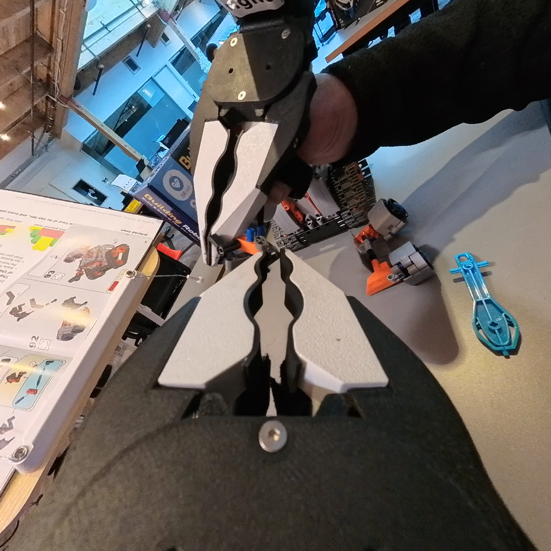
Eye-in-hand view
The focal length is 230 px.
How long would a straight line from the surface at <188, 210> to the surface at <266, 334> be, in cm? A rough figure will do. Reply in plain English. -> The estimated distance from the surface at <266, 334> to the surface at <188, 210> is 23 centimetres.
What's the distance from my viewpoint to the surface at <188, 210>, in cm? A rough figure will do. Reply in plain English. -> Measured from the camera, the surface at <188, 210> is 37 centimetres away.
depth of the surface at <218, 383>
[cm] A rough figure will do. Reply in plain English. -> The surface at <218, 383> sits 6 centimetres from the camera.
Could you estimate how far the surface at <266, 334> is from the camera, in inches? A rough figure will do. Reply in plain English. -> Along the camera's viewing axis, the surface at <266, 334> is 13 inches out.
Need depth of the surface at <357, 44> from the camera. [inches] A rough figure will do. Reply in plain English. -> The surface at <357, 44> lies at roughly 52 inches from the camera.
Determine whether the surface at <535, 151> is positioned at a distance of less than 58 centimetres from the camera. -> Yes
